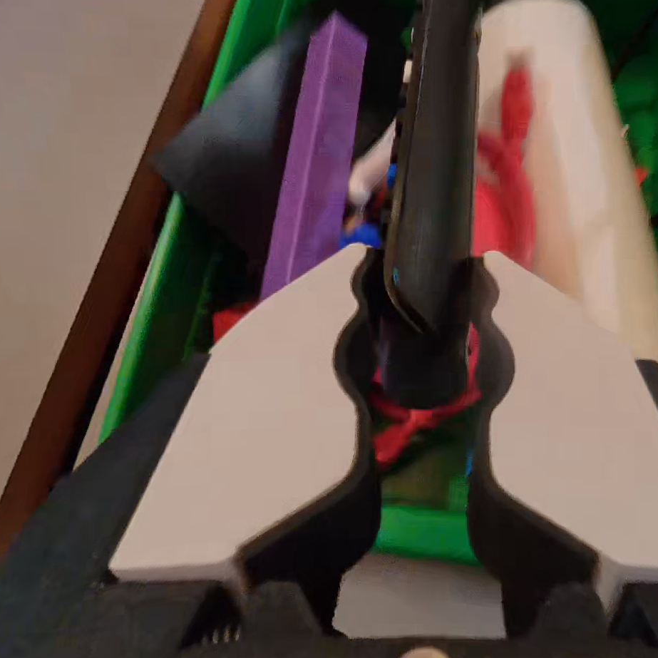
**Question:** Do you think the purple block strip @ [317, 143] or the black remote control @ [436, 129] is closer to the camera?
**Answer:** black remote control

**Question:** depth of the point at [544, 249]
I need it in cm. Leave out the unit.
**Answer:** 21

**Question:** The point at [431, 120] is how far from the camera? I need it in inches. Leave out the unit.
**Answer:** 5

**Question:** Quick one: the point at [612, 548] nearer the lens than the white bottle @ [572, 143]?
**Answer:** Yes.

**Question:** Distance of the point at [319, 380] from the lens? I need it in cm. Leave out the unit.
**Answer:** 9

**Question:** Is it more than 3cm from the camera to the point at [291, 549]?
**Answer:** Yes.

